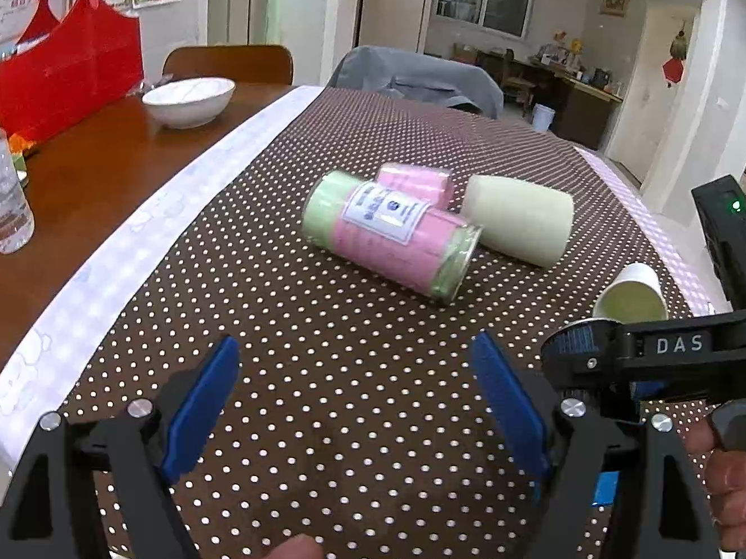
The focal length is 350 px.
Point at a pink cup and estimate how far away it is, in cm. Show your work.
Pixel: (416, 181)
Edge pixels: (383, 165), (452, 194)
Size in the image = √((452 − 383)² + (194 − 165)²) = 75 px
Actual size ≈ 7.2 cm
Distance from the camera = focal length × actual size / size in the image = 350 × 7.2 / 75 = 33.6 cm
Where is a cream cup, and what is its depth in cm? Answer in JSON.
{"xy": [521, 217], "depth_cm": 28.8}
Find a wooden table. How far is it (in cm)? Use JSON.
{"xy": [70, 200], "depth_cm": 32.5}
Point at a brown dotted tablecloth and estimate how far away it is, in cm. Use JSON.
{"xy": [323, 330], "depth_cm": 23.8}
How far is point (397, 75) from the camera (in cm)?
91.7
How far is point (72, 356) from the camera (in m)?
0.180
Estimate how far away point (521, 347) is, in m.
0.241
